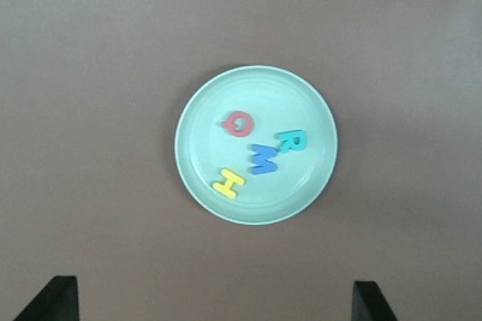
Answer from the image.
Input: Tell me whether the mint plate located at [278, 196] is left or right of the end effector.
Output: right
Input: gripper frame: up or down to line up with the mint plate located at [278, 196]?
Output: down
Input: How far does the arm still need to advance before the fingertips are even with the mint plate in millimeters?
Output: 436
